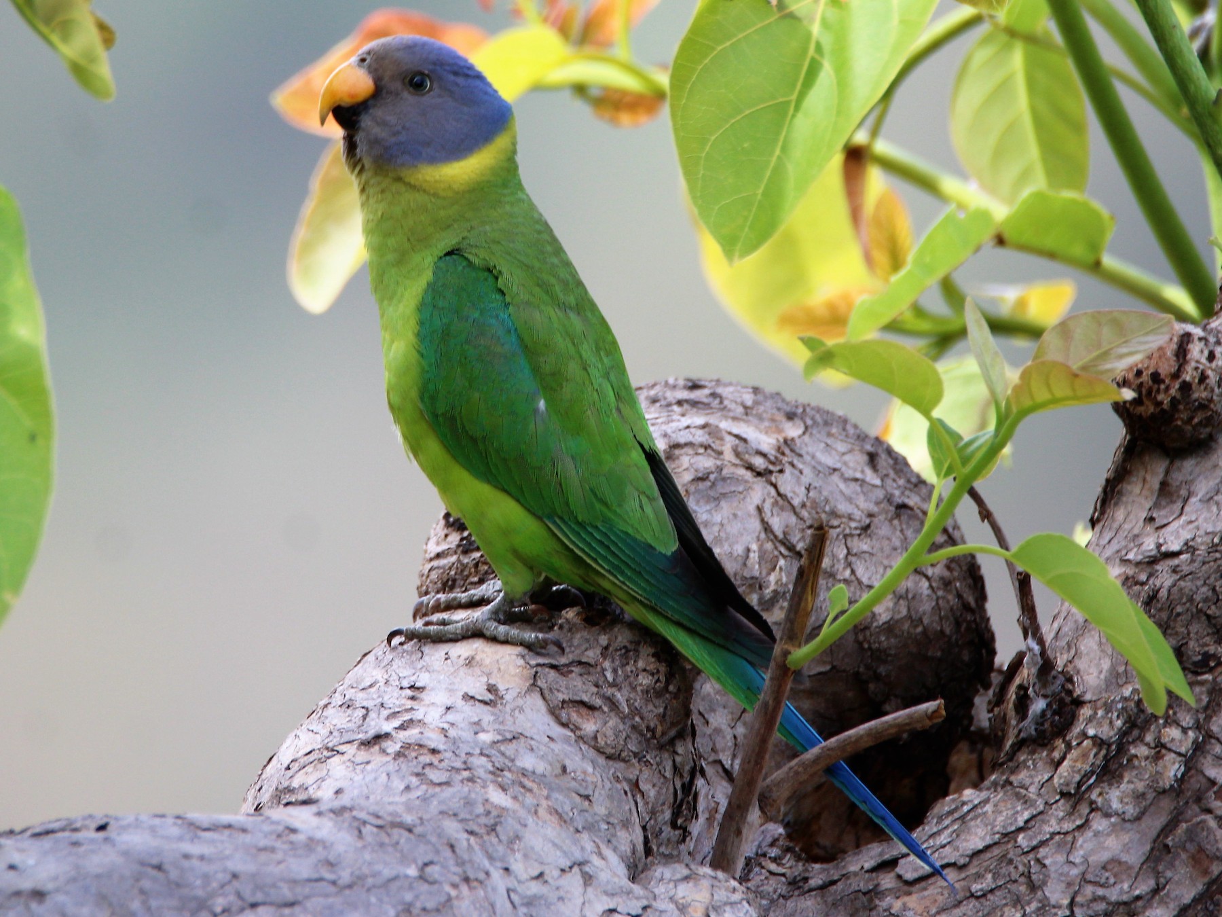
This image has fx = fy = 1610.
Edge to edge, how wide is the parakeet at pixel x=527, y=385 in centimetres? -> My estimate is 6.9 centimeters.
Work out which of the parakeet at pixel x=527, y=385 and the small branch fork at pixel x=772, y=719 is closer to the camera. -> the small branch fork
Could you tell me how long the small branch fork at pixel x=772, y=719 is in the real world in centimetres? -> close to 8.5 centimeters
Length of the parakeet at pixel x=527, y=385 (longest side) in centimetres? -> Estimated 30.4 centimeters.
